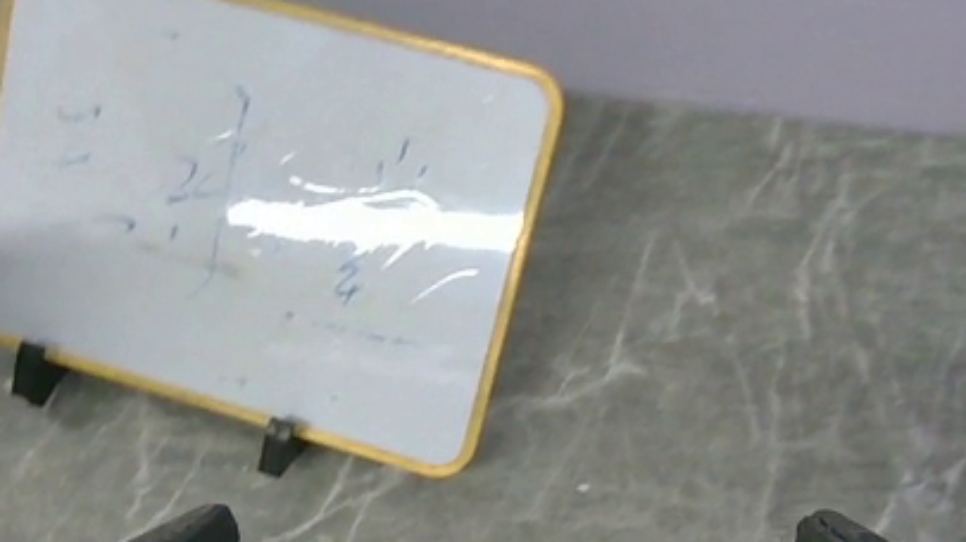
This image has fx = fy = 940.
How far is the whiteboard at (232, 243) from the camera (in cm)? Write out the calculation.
Physical size ≈ 21.1 cm
Edge pixels: (192, 401), (294, 5)
Apparent size = √((294 − 192)² + (401 − 5)²) = 409 px
Distance = focal length × physical size ÷ apparent size = 940 × 21.1 ÷ 409 = 48.5 cm
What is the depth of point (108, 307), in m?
0.502
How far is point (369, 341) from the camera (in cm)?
48.4
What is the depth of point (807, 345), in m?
0.551
